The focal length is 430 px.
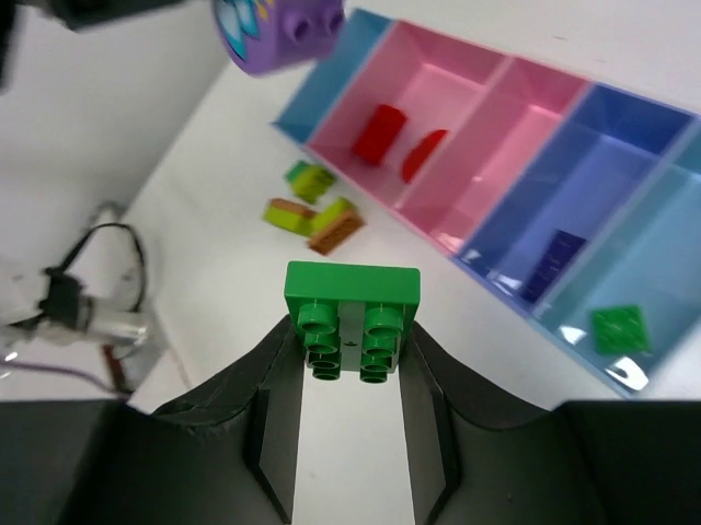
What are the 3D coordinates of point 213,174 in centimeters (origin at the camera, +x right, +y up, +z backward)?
(-22.9, 14.7, -67.7)

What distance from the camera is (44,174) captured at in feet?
2.582

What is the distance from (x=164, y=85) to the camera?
2.659 ft

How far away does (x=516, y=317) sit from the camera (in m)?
0.362

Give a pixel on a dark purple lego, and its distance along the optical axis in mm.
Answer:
(554, 258), 352 mm

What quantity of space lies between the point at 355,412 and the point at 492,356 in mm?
145

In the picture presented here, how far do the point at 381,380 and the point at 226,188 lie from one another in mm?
561

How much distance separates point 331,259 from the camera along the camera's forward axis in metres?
0.494

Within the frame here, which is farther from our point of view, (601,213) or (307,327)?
(601,213)

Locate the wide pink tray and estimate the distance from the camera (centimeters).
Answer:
(438, 68), 48.3 centimeters

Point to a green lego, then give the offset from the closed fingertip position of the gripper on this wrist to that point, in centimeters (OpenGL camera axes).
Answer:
(352, 300), offset (0.1, 1.4, 4.9)

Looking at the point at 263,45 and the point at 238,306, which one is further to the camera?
the point at 238,306

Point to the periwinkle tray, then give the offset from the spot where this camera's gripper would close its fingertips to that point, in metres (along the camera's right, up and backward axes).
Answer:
(630, 118), offset (0.205, 0.133, -0.168)

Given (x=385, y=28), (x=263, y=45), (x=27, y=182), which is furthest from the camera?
(x=27, y=182)

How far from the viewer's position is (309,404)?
45.1 centimetres

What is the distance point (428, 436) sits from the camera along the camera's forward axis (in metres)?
0.086

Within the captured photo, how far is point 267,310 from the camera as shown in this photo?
0.524 m

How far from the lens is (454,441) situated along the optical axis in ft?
0.212

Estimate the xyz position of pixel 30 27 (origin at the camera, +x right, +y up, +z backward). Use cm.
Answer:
(-50.6, 37.0, -65.8)

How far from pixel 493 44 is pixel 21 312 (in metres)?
0.619

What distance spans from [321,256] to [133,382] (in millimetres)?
355
